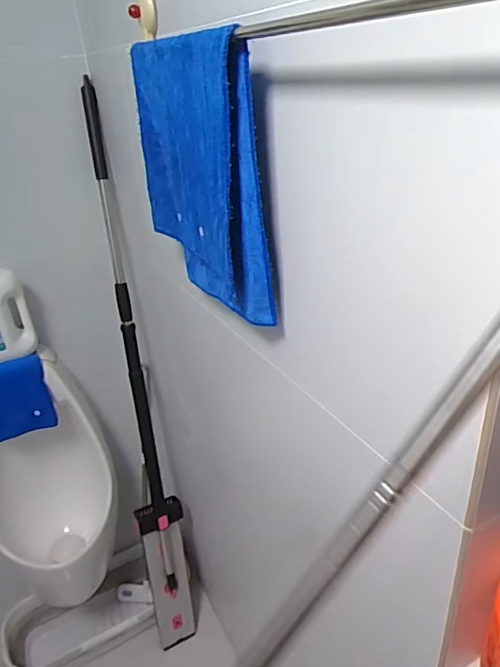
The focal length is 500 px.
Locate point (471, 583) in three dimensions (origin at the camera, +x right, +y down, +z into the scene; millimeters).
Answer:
(198, 224, 445)

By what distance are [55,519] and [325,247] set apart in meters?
0.949

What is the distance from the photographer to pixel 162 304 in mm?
1124

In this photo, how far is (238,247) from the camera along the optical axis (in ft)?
1.704

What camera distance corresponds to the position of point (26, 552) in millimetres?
1115

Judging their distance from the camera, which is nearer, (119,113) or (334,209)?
(334,209)

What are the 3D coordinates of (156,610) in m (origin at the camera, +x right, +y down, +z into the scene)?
(-0.237, 0.702, 1.260)

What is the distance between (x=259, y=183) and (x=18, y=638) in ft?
4.394

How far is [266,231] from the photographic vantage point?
1.681 ft

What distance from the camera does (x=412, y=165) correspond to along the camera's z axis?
0.530 meters

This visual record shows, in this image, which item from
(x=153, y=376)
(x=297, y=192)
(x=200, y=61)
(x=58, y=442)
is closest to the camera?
(x=200, y=61)

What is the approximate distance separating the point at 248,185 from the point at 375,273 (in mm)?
187

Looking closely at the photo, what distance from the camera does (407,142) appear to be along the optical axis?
52.1 centimetres

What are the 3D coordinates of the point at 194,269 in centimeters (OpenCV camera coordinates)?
(-7.5, -8.7, 67.3)

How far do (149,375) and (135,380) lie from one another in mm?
148

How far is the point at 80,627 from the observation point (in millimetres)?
1338

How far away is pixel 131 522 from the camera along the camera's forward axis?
131.8cm

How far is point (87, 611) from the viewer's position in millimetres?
1346

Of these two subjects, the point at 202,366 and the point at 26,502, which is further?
the point at 202,366

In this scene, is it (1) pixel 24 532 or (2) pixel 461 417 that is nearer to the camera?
(2) pixel 461 417

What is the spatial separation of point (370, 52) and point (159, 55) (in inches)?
8.98

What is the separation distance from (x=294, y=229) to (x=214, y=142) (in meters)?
0.120

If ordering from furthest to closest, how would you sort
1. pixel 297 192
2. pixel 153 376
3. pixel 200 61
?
pixel 153 376
pixel 297 192
pixel 200 61
